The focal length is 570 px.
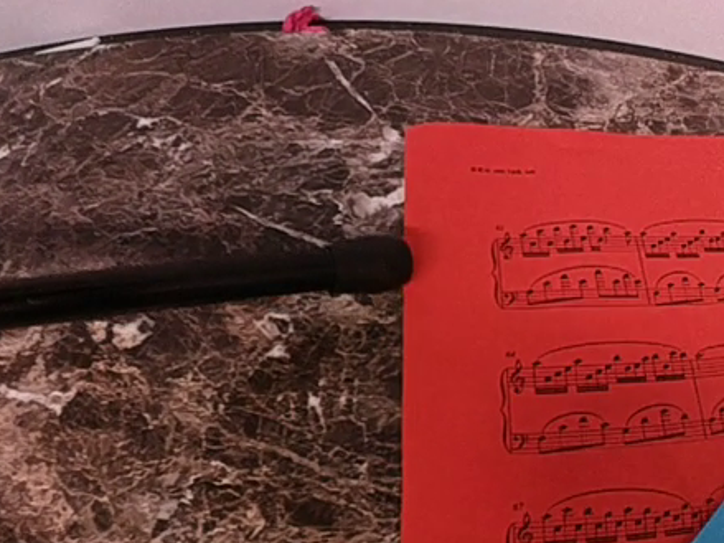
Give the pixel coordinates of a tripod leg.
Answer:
[137,288]

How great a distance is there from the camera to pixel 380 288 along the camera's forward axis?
17.2 centimetres

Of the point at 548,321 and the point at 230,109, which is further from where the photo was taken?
the point at 230,109

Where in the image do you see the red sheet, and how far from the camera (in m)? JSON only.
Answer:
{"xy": [615, 396], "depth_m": 0.154}

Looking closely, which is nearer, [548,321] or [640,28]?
[548,321]

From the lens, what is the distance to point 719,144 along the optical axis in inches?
7.70

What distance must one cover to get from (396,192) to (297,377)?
76mm

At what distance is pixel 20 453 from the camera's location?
17.0 centimetres

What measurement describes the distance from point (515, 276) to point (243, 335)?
9.1cm

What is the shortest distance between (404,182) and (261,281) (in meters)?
0.066

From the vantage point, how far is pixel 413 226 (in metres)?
0.193

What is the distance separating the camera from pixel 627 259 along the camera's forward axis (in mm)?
176

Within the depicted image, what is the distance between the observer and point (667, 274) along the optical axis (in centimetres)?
17.1

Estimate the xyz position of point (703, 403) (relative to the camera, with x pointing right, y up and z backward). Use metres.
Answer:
(0.104, -0.039, -0.148)

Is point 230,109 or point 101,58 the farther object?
point 101,58

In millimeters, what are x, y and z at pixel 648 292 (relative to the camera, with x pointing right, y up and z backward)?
(94, -6, -169)

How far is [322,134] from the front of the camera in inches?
8.84

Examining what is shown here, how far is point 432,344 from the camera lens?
17.1 cm

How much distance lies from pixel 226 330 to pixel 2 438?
9.8cm
